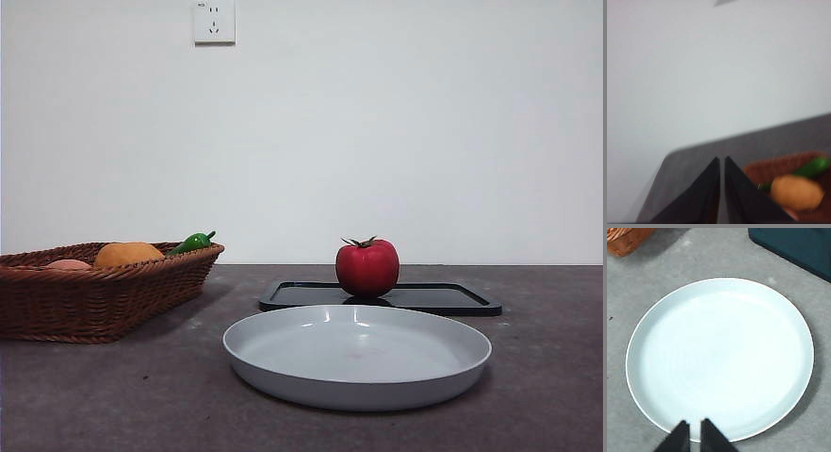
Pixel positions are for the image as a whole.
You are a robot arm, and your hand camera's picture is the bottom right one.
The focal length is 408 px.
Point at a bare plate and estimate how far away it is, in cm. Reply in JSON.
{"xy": [719, 356], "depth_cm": 41.7}
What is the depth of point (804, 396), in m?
0.382
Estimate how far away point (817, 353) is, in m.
0.403
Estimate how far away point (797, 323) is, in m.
0.411
